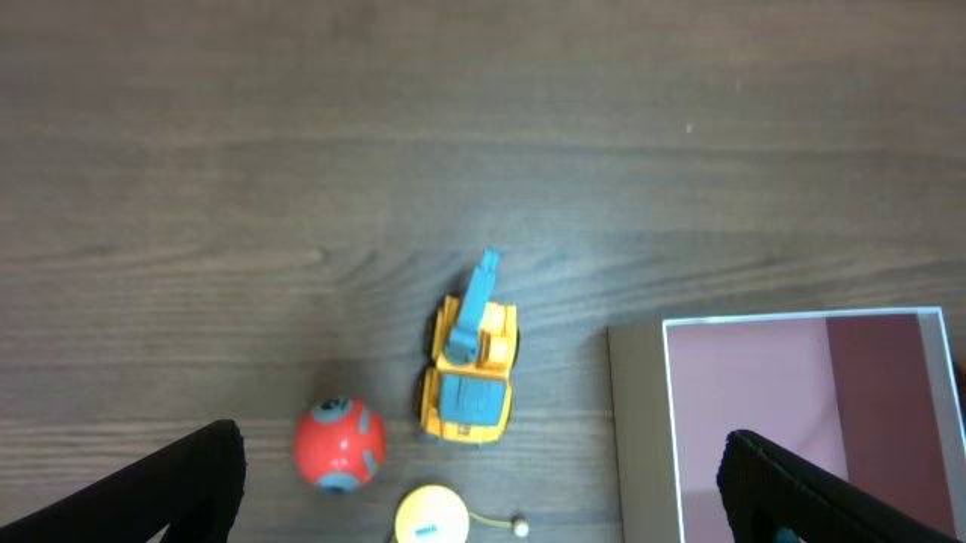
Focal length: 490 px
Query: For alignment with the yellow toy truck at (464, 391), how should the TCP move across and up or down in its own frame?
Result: left 0.5 inches and down 4.7 inches
